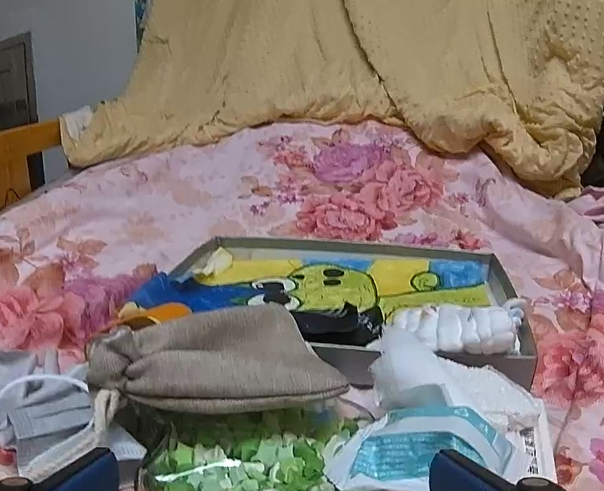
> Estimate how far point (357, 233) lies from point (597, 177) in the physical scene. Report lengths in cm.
~50.4cm
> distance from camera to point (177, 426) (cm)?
~24.7cm
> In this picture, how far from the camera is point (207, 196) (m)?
~0.786m
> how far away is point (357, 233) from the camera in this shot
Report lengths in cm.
~69.7cm
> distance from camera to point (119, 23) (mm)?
~1432mm
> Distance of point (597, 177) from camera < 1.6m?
yes
